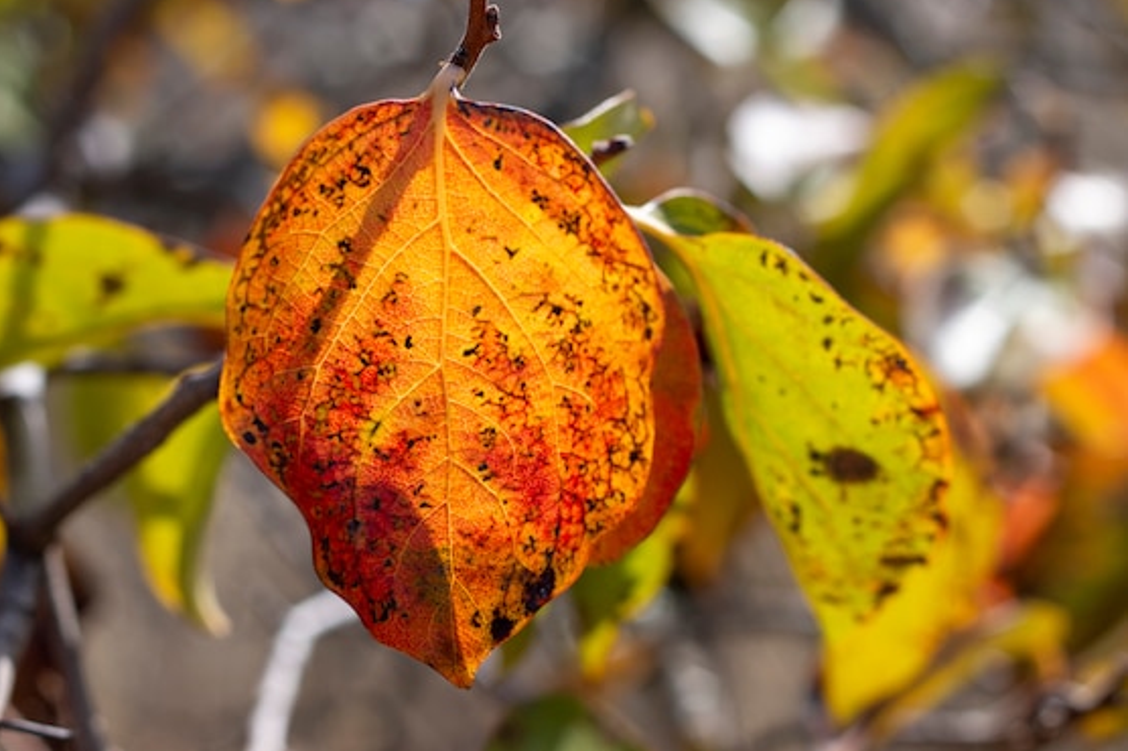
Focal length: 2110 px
- Estimate depth: the yellow leaf at (824, 433). (in centimeters)
- 31.4 centimetres
- Estimate, in the real 3D scene, the distance from the orange autumn leaf at (447, 362) to the yellow leaf at (824, 433). (in centimeters)
- 6.7 centimetres
- Give me the depth of the orange autumn leaf at (447, 362). (in centimeters)
- 27.8 centimetres
- Under 60 centimetres from the camera, the spot at (414, 540)? Return a boolean.
- true
- Check whether the distance from the camera to the spot at (467, 339) exceeds 50 centimetres. Return a boolean.
- false
